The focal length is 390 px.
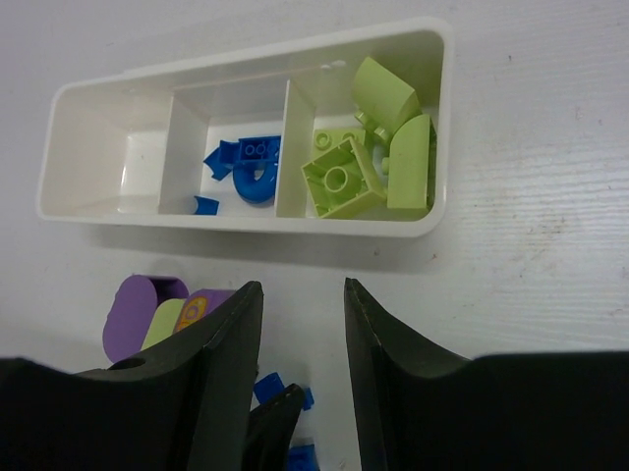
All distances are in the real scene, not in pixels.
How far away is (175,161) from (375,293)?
15.6cm

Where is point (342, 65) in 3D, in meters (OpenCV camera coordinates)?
(0.013, -0.089, 0.199)

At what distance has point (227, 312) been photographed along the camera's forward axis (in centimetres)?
10.8

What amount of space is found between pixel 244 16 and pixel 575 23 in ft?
0.710

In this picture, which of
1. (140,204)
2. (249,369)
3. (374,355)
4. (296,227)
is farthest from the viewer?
(140,204)

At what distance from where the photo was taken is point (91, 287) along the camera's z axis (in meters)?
0.322

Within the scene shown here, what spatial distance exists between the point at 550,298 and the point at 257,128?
20.4cm

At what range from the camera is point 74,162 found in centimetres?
28.6

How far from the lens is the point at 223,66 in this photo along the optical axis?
215 mm

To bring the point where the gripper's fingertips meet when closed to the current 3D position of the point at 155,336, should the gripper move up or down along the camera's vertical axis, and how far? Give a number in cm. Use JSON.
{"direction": "down", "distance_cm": 4.3}

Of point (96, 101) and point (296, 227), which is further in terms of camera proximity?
point (96, 101)

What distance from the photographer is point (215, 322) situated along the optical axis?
0.331 feet

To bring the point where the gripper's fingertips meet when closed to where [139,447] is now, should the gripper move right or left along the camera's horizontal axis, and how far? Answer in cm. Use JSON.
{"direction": "left", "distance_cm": 2.0}

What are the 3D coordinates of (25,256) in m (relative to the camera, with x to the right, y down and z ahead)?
(-0.276, 0.017, 0.364)

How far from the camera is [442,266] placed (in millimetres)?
212

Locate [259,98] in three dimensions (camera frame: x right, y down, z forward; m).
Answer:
(-0.036, -0.088, 0.245)

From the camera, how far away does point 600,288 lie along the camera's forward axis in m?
0.183

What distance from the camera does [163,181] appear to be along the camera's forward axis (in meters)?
0.248

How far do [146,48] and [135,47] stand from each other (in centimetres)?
1.5

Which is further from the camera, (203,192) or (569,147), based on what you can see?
(203,192)

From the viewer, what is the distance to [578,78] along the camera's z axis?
0.644ft

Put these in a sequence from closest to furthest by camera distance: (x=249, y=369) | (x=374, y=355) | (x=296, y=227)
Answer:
(x=374, y=355), (x=249, y=369), (x=296, y=227)

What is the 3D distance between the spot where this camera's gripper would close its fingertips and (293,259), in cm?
10.1

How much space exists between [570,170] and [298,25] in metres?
0.197

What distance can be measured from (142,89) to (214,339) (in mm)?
223

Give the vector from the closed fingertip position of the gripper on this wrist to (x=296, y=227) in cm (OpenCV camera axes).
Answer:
(-0.4, -2.4, 3.1)

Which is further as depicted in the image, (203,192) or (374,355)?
(203,192)
